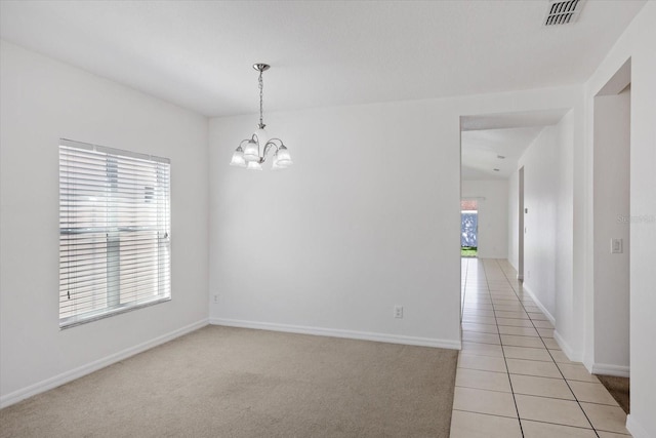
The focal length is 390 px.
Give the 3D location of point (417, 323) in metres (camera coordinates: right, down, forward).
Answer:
(0.94, 1.10, 4.13)

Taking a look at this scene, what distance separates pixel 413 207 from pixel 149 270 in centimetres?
282

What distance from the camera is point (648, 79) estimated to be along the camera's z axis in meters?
2.21

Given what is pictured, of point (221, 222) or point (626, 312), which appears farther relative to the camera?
point (221, 222)

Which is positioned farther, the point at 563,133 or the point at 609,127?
the point at 563,133

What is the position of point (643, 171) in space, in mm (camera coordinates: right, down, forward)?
(1824, -273, 2275)

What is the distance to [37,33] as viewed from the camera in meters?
2.64

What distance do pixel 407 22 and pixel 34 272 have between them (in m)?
3.21

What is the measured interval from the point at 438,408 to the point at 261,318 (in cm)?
252

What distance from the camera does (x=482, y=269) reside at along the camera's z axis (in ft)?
32.0

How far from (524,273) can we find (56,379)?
7432 mm

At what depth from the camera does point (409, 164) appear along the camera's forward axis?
4.16 m

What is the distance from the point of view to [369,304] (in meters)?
4.30

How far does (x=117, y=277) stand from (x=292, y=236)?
6.01ft

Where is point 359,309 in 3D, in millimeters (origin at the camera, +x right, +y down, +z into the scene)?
(345, 994, 4332)

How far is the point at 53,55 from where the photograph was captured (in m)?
3.02

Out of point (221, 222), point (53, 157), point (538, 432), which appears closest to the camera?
point (538, 432)

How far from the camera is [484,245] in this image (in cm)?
1234

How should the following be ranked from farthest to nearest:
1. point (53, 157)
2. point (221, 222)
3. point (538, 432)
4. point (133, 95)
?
point (221, 222) > point (133, 95) > point (53, 157) > point (538, 432)

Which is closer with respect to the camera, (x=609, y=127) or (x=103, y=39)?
(x=103, y=39)

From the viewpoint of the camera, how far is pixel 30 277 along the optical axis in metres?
2.93

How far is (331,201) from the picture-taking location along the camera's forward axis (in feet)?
14.5

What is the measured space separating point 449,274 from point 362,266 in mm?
918
